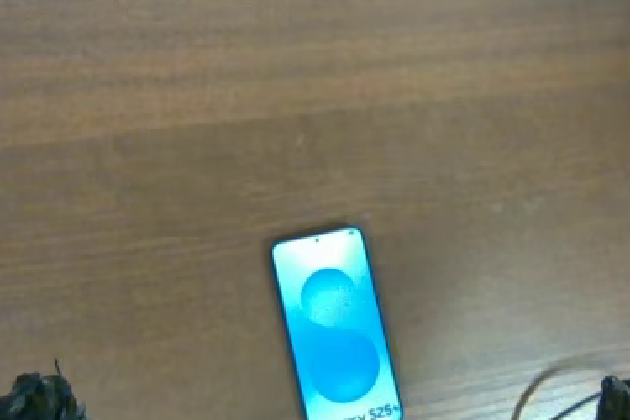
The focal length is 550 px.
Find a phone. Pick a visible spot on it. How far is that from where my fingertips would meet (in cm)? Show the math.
Where the fingertips would meet: at (341, 411), depth: about 9.5 cm
Phone: at (348, 385), depth: about 41.6 cm
Forward = object depth - fingertip depth = 41.6 - 9.5 = 32.1 cm
Right of the fingertips: about 0.2 cm
Down from the fingertips: about 9.4 cm
Straight-line distance = sqrt(forward^2 + right^2 + down^2) = sqrt(32.1^2 + 0.2^2 + 9.4^2) = 33.4 cm
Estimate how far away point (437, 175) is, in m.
0.471
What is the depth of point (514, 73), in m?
0.507
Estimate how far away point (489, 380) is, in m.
0.457
